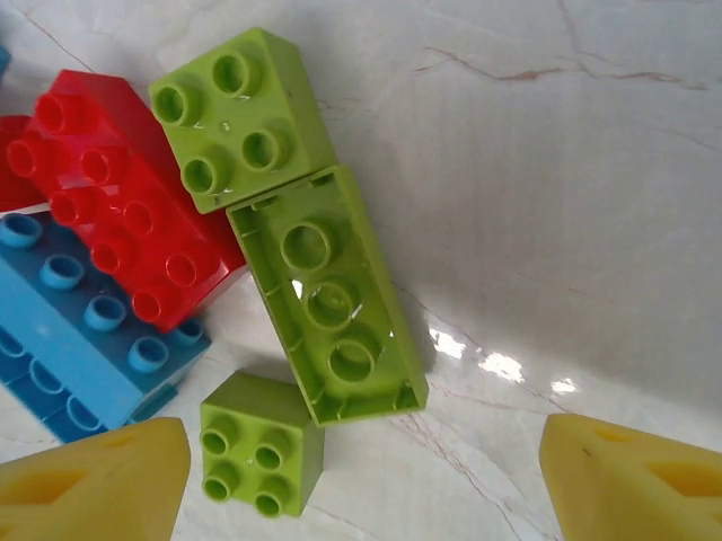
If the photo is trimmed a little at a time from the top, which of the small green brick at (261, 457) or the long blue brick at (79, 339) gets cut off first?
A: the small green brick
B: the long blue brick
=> B: the long blue brick
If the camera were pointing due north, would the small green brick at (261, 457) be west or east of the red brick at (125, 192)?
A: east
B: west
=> A: east
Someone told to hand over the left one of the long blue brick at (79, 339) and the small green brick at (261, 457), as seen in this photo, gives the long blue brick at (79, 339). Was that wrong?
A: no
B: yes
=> A: no
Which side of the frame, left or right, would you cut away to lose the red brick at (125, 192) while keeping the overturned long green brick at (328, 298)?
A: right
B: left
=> B: left
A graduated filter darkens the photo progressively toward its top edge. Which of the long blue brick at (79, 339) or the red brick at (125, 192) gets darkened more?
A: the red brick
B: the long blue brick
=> A: the red brick
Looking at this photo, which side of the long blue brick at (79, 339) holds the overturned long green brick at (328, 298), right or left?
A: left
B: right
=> B: right
